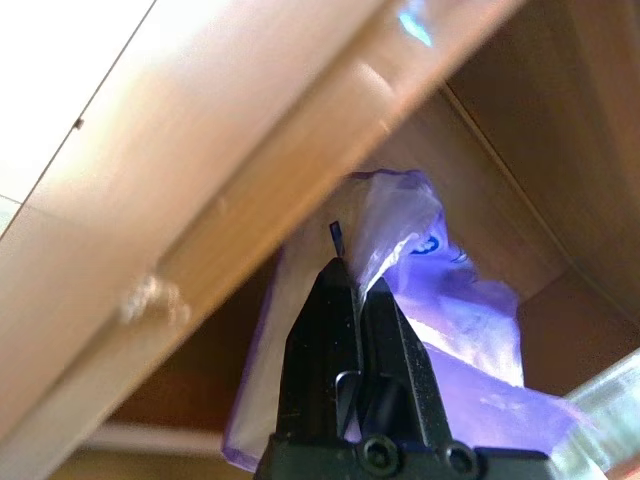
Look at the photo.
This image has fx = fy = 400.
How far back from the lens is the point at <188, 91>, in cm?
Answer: ~14.0cm
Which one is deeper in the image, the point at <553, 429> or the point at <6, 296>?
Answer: the point at <6, 296>
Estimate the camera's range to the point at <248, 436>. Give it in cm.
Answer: ~10.6cm
